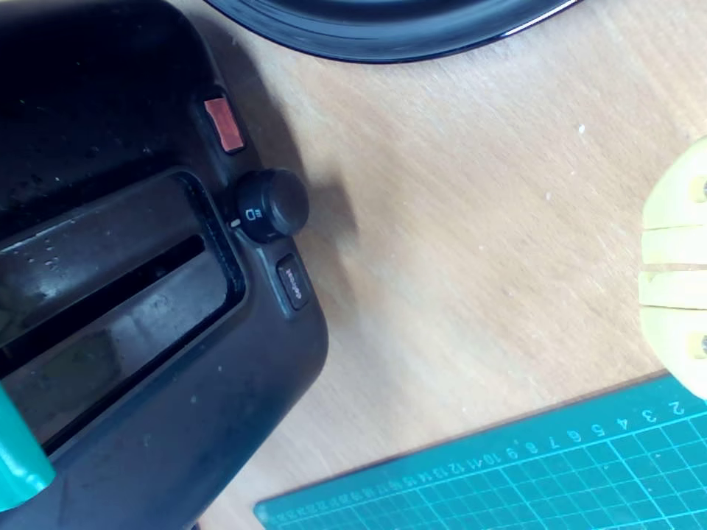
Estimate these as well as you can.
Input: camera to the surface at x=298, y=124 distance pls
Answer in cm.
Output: 31.7 cm
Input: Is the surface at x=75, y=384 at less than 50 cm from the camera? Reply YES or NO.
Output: YES
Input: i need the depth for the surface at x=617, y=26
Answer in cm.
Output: 22.8 cm
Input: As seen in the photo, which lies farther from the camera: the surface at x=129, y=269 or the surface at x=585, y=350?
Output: the surface at x=585, y=350
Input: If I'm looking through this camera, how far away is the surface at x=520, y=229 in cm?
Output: 28.0 cm
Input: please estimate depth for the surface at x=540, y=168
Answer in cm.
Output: 26.4 cm
